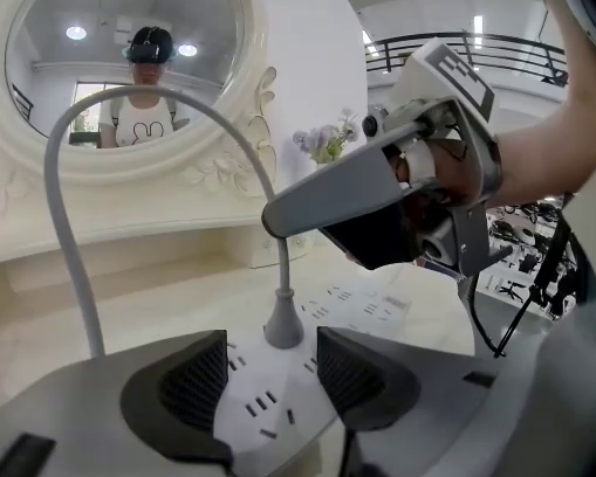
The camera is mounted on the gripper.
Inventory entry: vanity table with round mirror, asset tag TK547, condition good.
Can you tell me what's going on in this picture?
A wide-angle view from a gripper shows a cream vanity table with an ornate round mirror, a bent grey tube or cable, another gripper device on someone's arm, and a reflection of a person wearing a headset.
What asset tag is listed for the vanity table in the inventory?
The vanity table's asset tag is listed as TK547.
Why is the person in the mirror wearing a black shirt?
The shirt is white, not black.
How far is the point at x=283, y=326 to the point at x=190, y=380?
about 6.6 cm
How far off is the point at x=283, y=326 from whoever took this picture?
about 10.8 cm
